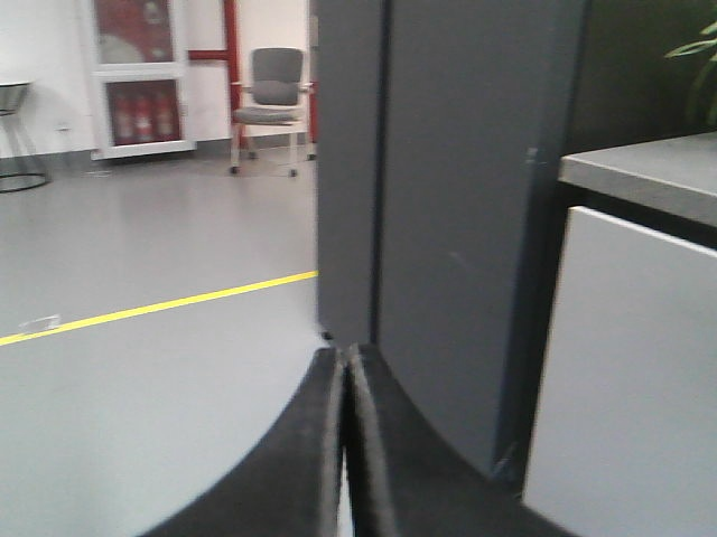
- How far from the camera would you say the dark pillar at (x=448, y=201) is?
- 3.8 feet
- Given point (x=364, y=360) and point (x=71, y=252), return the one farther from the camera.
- point (x=71, y=252)
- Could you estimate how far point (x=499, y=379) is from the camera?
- 3.6 feet
